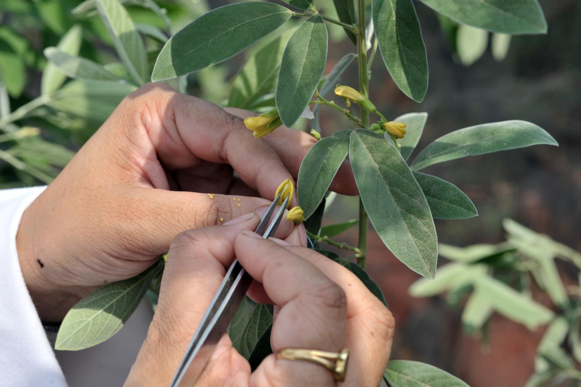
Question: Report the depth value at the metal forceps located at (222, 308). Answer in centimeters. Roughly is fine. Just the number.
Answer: 24

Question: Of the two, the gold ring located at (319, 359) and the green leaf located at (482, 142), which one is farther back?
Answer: green leaf

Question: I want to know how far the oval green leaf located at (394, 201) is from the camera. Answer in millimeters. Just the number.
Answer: 248

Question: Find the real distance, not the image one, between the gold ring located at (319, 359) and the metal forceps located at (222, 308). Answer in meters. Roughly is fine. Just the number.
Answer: 0.04

